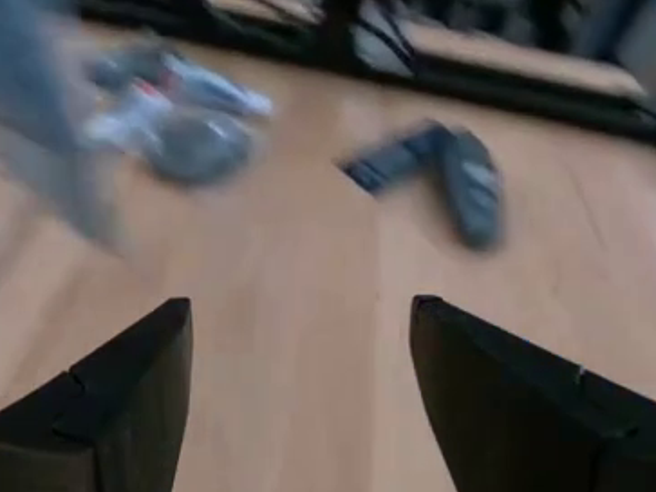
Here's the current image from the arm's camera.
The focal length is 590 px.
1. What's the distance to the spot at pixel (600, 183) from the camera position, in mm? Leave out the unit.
575
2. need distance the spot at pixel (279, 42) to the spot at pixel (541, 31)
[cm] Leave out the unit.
224.2
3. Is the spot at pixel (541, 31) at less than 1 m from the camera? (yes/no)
no
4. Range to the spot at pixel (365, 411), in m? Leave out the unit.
0.338
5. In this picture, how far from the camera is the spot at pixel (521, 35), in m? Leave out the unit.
2.382
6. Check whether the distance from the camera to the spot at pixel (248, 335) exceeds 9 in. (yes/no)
yes
